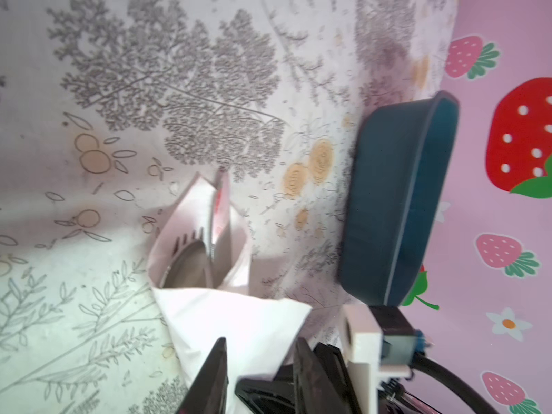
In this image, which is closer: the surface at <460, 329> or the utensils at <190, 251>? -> Going with the utensils at <190, 251>.
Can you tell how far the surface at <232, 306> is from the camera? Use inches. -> 5.8 in or so.
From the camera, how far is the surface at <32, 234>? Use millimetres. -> Estimated at 88 mm.
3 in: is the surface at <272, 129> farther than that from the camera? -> yes
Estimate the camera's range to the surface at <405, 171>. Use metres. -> Somewhere near 0.225 m.
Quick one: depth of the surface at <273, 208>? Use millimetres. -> Depth: 191 mm.
